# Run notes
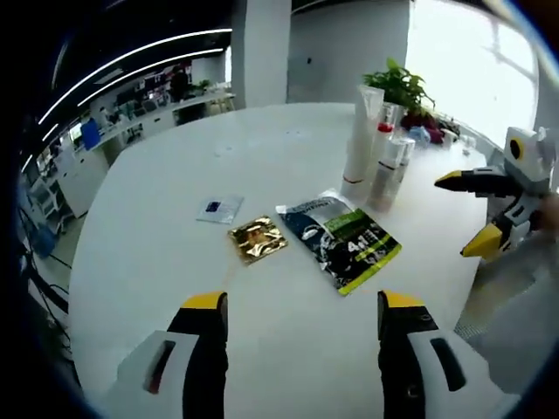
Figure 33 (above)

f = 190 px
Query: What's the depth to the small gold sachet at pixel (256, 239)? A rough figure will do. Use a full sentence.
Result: The distance from the camera to the small gold sachet at pixel (256, 239) is 0.24 m.
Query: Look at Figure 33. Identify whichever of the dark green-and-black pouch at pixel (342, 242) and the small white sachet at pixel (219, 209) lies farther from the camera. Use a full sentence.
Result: Checking the dark green-and-black pouch at pixel (342, 242) against the small white sachet at pixel (219, 209), the farther from the camera turns out to be the small white sachet.
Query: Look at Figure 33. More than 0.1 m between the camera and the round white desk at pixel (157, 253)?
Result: yep
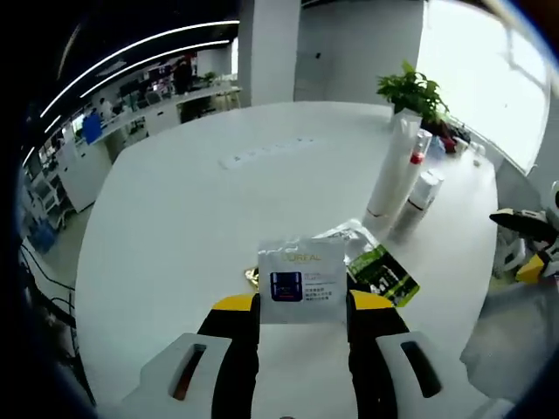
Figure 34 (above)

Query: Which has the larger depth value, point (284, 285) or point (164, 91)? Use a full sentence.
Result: Measured from the camera, the farther of point (284, 285) and point (164, 91) is point (164, 91).
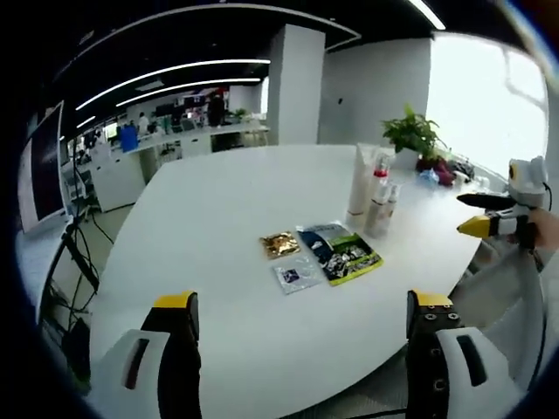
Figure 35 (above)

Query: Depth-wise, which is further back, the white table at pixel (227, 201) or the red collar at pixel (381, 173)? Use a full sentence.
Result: Checking the white table at pixel (227, 201) against the red collar at pixel (381, 173), the farther from the camera turns out to be the white table.
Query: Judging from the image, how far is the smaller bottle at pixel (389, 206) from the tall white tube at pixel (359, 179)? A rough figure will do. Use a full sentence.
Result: The distance of the smaller bottle at pixel (389, 206) from the tall white tube at pixel (359, 179) is about 0.09 m.
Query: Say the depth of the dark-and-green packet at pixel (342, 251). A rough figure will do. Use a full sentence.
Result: The z-distance from the camera to the dark-and-green packet at pixel (342, 251) is 0.33 m.
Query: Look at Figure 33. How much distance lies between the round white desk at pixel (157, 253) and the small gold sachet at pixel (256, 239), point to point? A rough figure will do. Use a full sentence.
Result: A straight line from the round white desk at pixel (157, 253) to the small gold sachet at pixel (256, 239) would be 0.15 m long.
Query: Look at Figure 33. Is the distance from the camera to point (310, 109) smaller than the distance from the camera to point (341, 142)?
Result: nope
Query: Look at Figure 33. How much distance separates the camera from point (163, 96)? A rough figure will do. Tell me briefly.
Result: The range from the camera to point (163, 96) is 2.60 m.
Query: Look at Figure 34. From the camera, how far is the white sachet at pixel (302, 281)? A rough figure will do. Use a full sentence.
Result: Seen from the camera, the white sachet at pixel (302, 281) lies at a depth of 0.12 m.
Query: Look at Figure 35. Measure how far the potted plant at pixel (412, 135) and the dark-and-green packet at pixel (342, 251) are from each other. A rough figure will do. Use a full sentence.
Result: The actual distance between the potted plant at pixel (412, 135) and the dark-and-green packet at pixel (342, 251) is close to 0.83 m.
